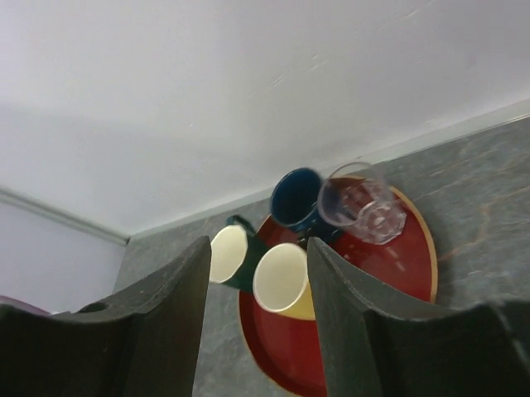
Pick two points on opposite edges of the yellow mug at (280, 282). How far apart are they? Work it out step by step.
Actual size: about 8.2 cm
Endpoints: (276, 246), (285, 315)
Apparent size = sqrt((285 - 276)^2 + (315 - 246)^2) = 70 px
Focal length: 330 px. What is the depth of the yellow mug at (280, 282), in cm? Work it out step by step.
Depth = focal length * actual size / apparent size = 330 * 8.2 / 70 = 38.7 cm
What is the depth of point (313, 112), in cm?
46.4
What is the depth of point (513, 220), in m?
0.338
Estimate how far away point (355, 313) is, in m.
0.073
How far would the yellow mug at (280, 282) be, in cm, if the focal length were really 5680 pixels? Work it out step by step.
Depth = focal length * actual size / apparent size = 5680 * 8.2 / 70 = 665.4 cm
